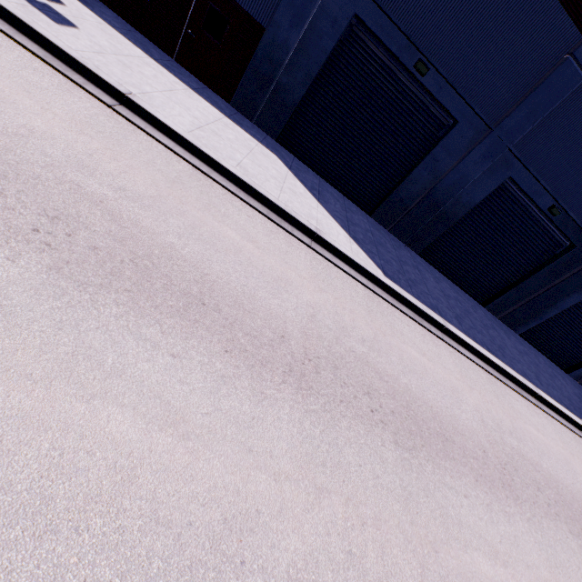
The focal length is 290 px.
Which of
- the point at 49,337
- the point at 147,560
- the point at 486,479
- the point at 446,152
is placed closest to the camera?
the point at 147,560

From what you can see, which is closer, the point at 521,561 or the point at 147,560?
the point at 147,560

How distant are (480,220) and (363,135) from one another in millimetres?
6385

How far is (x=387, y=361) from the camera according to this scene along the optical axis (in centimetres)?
591

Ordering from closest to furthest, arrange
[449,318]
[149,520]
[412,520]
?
[149,520] < [412,520] < [449,318]

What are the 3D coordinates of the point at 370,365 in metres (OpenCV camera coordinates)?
(1.49, 1.38, 5.44)

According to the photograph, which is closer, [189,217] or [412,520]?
[412,520]

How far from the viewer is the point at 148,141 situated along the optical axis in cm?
586

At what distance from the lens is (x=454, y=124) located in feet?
34.7

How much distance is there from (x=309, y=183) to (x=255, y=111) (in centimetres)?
339

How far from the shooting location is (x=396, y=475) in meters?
4.02

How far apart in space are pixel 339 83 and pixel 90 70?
25.7ft

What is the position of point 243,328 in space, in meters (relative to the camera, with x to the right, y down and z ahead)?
(-0.67, 0.53, 4.07)

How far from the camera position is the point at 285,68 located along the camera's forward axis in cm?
988

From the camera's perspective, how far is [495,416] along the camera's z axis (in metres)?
7.40

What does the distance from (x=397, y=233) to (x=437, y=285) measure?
112 inches

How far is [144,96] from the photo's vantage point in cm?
646

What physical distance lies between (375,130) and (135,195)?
9.74m

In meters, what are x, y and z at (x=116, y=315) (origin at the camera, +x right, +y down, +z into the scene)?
(-1.85, 0.26, 3.09)

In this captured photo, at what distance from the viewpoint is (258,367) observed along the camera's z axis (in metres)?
3.79

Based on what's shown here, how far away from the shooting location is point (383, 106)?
1056 cm

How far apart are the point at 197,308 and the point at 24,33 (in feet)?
21.7

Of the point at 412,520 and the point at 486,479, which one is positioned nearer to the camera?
the point at 412,520
